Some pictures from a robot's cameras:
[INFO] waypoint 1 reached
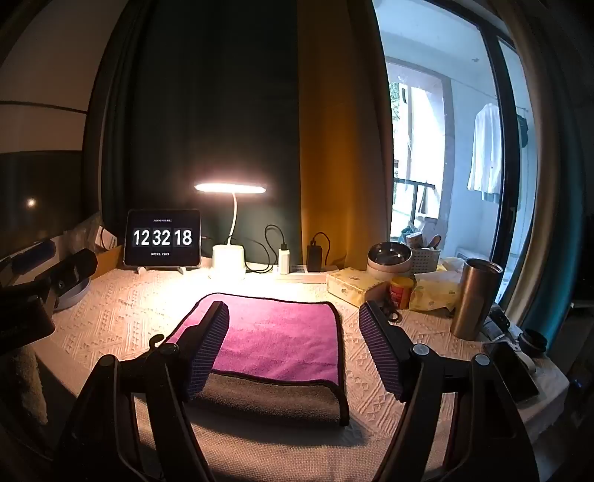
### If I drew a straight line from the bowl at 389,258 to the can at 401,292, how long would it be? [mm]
128 mm

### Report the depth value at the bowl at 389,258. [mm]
578 mm

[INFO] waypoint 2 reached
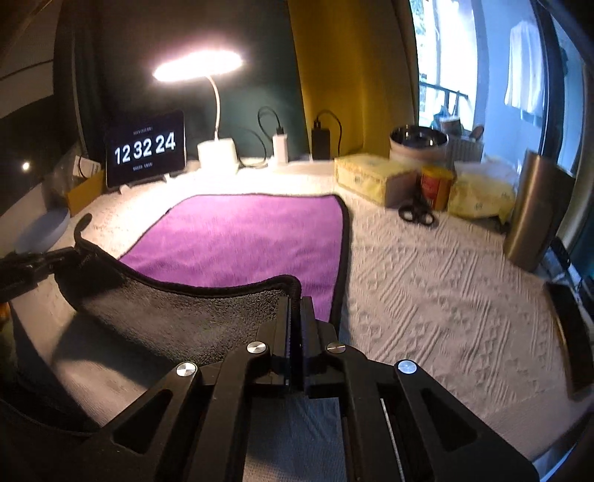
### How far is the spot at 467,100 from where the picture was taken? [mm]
1374 mm

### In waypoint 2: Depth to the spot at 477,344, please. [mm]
140 mm

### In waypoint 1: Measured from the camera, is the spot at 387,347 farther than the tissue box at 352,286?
nope

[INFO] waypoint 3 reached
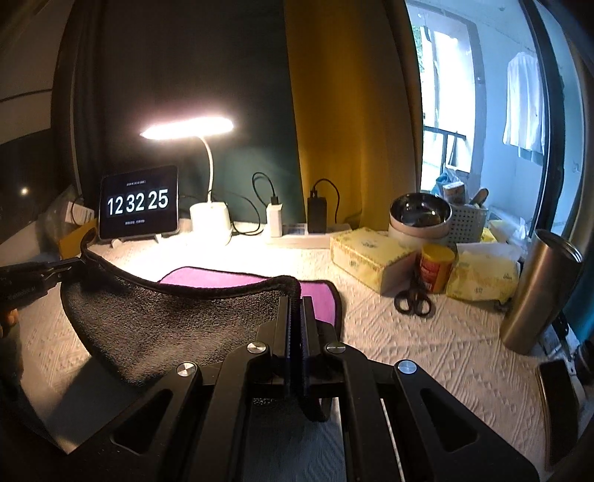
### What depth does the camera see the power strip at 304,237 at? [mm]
457 mm

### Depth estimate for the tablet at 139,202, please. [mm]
486 mm

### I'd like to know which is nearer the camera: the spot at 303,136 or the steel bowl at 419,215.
the steel bowl at 419,215

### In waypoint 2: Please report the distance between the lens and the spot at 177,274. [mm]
232 mm

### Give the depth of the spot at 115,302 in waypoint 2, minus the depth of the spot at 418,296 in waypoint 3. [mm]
-143 mm

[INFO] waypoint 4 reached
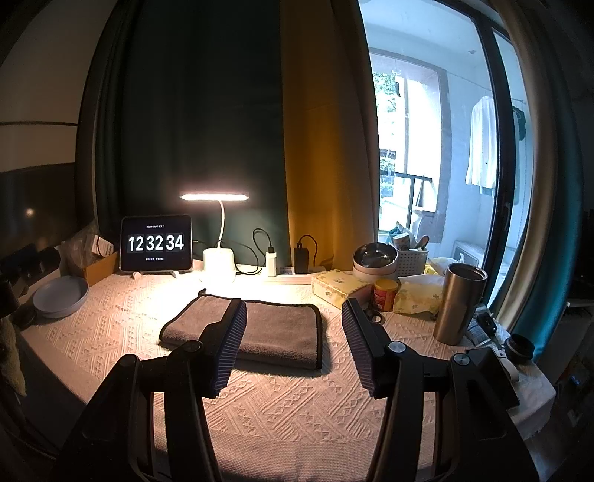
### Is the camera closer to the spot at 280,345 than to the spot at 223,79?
yep

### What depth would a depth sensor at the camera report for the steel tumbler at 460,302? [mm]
325 mm

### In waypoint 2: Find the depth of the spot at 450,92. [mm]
1469 mm

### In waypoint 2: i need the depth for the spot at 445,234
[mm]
272 mm

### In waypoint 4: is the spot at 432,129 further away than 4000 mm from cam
nope

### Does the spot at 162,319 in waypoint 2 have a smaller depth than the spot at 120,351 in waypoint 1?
yep

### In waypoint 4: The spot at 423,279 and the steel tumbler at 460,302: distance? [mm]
138 mm

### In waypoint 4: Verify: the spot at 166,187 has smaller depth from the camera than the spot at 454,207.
yep

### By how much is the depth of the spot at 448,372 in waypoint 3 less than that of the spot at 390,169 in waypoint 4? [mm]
2046 mm

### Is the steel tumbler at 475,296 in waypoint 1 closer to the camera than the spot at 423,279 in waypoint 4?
yep

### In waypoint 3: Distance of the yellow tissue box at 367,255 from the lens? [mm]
331 mm

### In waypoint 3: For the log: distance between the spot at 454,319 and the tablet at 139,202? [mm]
702 mm

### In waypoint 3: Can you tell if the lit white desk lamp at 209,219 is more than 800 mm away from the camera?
nope

